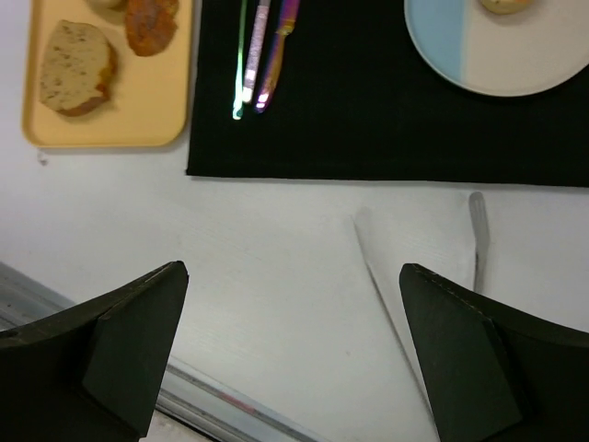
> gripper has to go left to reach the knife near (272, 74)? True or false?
true
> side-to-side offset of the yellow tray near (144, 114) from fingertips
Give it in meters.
Should be 0.182 m left.
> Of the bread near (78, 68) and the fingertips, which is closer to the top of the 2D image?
The bread near (78, 68) is nearer the top of the 2D image than the fingertips.
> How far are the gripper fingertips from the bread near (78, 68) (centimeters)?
I'd put it at 43.0 cm.
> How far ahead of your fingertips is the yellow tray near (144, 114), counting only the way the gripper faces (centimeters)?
I'd say 30.1 cm.
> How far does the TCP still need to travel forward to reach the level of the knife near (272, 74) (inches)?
The knife near (272, 74): 12.4 in.
